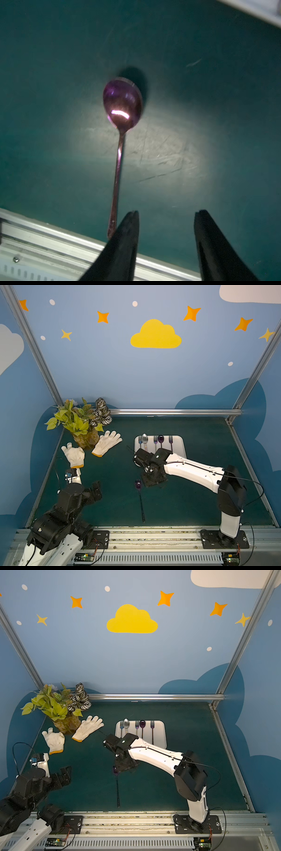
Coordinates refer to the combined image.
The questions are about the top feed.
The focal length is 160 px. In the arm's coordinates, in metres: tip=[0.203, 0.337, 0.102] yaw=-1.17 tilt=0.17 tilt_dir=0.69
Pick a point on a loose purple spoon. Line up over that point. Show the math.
Loose purple spoon: at (122, 104)
Where the gripper would land: (166, 159)
Offset right in the picture ≈ -0.042 m
Offset up in the picture ≈ 0.059 m
Picture right, in the arm's axes = (cos(yaw), sin(yaw)) = (cos(-1.17), sin(-1.17)) = (0.390, -0.921)
Picture up, in the arm's axes = (-sin(yaw), cos(yaw)) = (0.921, 0.390)
Move = offset right · picture right + offset up · picture up = -0.042 · (0.390, -0.921) + 0.059 · (0.921, 0.390) = (0.038, 0.062) m
Goal = tip + move = (0.203, 0.337) + (0.038, 0.062) = (0.241, 0.399) m
Distance to move = √(0.038² + 0.062²) = 0.073 m
Lined up before the move (within 0.02 m)? 0.073 ≥ 0.02, so no
